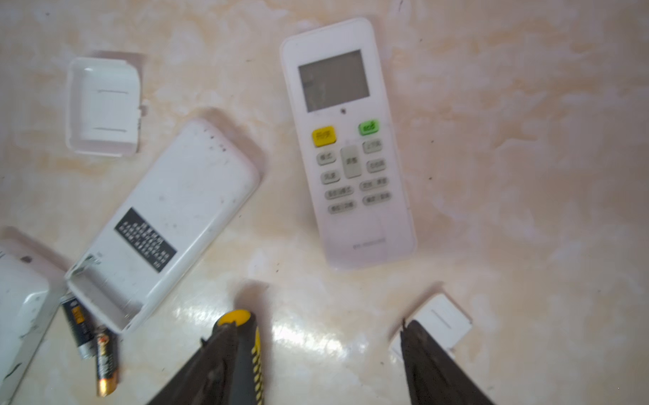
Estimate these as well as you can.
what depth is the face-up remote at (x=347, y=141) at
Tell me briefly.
In this image, the depth of the face-up remote at (x=347, y=141) is roughly 138mm.
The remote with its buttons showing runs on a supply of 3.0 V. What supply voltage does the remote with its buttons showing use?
It uses 3.0 V.
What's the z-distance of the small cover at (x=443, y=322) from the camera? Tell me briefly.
Relative to the camera, the small cover at (x=443, y=322) sits at a depth of 158mm.
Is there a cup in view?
No, there isn't.
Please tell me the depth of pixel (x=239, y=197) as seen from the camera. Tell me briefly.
Along the camera's viewing axis, pixel (x=239, y=197) is 141mm out.
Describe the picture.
Remote controls, loose batteries and small white covers lie on a shiny beige marbled surface, with a black and yellow object and dark gripper fingers at the bottom edge.
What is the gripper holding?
The gripper doesn't appear to be holding anything.
